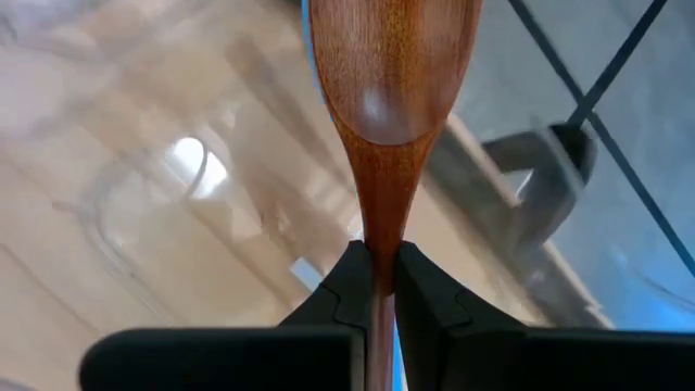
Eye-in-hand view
(1) please estimate depth for the wooden spoon located at (391, 76)
Give it in centimetres.
Solution: 9
(2) please estimate depth for the surface at (389, 86)
Give it in centimetres.
Solution: 9
(3) please estimate depth for the surface at (457, 217)
Give it in centimetres.
Solution: 22
(4) please estimate depth for the surface at (569, 38)
Give it in centimetres.
Solution: 159
(5) please estimate depth for the surface at (505, 236)
Give it in centimetres.
Solution: 22
